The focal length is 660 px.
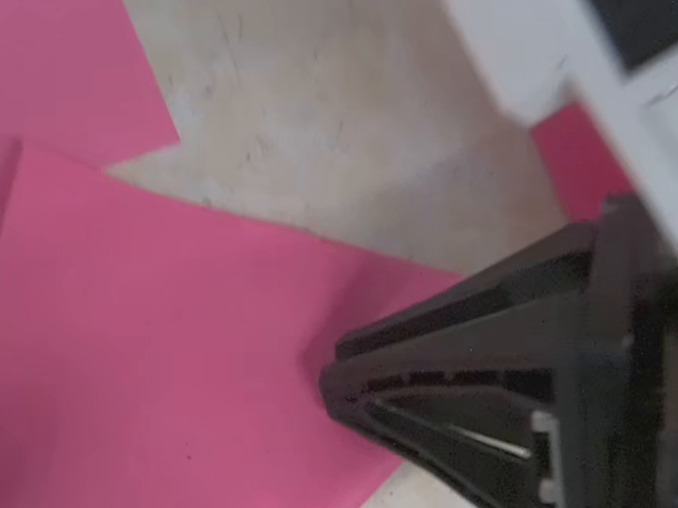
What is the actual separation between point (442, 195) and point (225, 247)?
7.9cm

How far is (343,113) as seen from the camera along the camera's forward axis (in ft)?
0.718

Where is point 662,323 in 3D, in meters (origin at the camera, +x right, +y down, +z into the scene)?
(0.067, 0.014, 0.138)

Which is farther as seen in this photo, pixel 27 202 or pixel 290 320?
pixel 290 320

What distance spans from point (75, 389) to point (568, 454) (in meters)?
0.122

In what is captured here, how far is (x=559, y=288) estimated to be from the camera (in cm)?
16.5

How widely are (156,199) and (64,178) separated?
0.082 feet

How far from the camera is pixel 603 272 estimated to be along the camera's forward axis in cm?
14.8

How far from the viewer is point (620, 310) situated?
0.447 ft

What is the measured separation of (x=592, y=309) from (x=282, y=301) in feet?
0.300

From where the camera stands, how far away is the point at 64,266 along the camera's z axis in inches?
6.87

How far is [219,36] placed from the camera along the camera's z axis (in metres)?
0.205

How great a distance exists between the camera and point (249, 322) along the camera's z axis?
0.193 meters

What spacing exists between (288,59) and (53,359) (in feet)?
0.367

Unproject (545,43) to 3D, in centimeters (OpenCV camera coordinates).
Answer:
(3.4, -3.3, 11.2)

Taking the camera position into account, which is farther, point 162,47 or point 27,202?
point 162,47

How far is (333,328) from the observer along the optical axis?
20.3 centimetres

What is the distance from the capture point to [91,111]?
0.605 feet

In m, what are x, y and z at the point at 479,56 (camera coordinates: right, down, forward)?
(0.025, -0.033, 0.118)

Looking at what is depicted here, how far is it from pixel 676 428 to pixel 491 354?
41 mm
